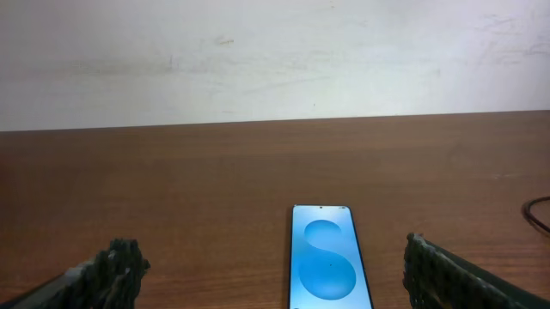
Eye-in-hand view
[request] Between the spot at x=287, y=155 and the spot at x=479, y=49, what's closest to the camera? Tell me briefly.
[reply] The closer one is the spot at x=287, y=155.
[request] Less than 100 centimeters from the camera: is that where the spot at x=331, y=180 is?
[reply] yes
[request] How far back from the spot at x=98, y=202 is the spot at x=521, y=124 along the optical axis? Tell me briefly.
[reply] Around 19.5 centimeters deeper.
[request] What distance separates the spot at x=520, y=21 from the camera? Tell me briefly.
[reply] Estimated at 55.3 centimeters.
